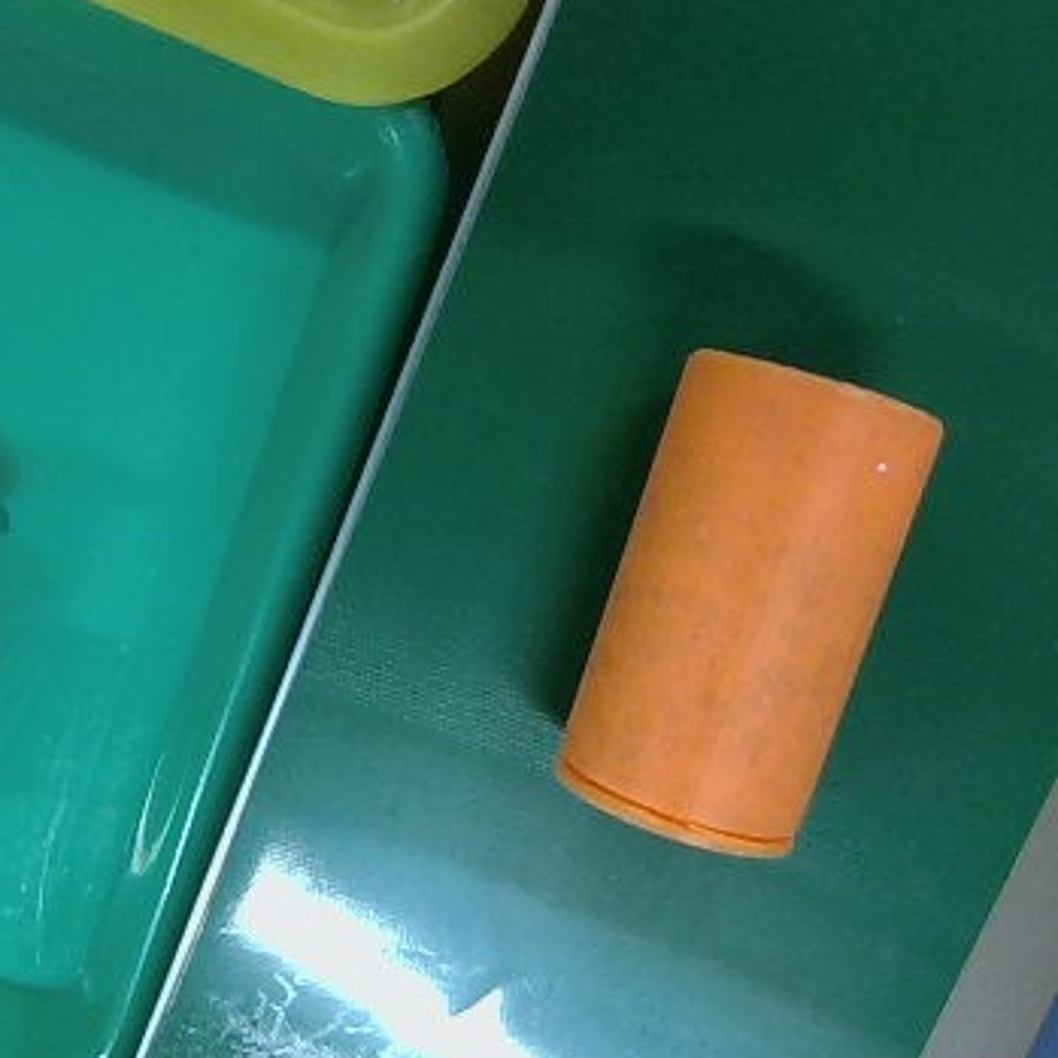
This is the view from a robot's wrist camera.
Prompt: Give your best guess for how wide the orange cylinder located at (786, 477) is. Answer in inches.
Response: 1.7

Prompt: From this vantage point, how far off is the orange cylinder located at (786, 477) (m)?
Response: 0.233

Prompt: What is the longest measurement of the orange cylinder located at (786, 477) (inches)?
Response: 3.2

